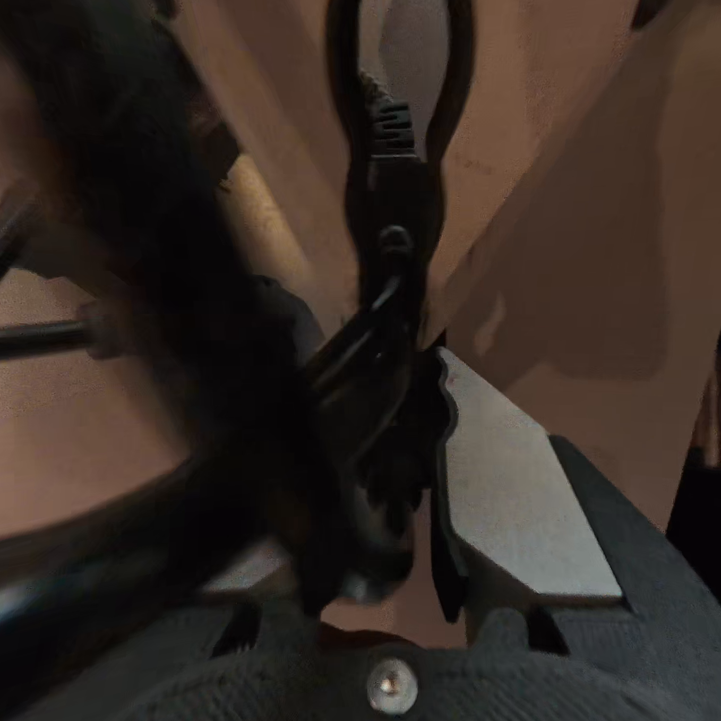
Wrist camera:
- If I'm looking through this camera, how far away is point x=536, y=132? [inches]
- About 2.5 inches
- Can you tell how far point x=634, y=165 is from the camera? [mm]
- About 166 millimeters
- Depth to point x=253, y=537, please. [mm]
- About 61 millimeters
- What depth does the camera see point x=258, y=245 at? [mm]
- About 177 millimeters
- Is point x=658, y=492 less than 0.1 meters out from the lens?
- Nope
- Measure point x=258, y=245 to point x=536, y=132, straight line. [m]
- About 0.132 meters
